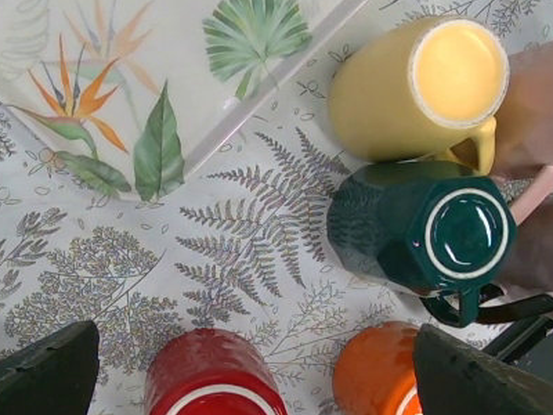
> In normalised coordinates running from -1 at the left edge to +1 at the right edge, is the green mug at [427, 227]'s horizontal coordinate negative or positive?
positive
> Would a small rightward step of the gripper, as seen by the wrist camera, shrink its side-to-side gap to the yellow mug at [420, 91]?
yes
